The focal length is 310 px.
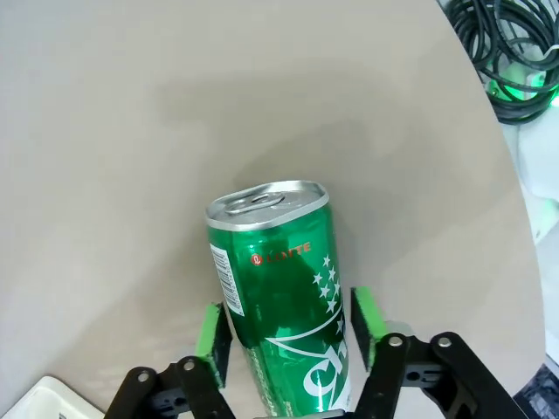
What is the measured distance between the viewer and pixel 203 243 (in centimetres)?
16.3

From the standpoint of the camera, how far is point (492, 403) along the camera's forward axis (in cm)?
6.5

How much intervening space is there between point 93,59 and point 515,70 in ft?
1.211

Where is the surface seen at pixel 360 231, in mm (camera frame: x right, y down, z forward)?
(41, 3, 171)

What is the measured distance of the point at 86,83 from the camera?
126mm

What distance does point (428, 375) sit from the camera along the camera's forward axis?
3.65 inches

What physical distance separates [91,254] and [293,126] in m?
0.132

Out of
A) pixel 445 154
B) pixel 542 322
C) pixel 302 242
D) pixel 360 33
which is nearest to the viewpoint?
pixel 302 242

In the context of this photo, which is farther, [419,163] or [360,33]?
[419,163]

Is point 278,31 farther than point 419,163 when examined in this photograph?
No

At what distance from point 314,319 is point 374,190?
79 mm

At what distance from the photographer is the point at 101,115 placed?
0.437ft

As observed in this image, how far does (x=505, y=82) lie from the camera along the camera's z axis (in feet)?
0.745

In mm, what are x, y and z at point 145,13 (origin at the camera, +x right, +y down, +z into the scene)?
(-68, -104, 118)

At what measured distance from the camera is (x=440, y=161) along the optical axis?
0.162 meters

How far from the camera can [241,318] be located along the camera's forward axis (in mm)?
126

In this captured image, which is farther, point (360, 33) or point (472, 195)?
point (472, 195)

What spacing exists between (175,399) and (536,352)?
36.5 centimetres

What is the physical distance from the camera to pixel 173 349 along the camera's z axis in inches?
7.30

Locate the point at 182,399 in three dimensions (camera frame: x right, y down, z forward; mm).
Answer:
(-36, 60, 94)

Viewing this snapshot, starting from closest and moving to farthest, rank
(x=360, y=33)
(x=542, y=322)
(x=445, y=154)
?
1. (x=360, y=33)
2. (x=445, y=154)
3. (x=542, y=322)

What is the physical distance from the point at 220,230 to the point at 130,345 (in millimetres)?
130

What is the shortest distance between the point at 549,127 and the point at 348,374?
1.047 feet
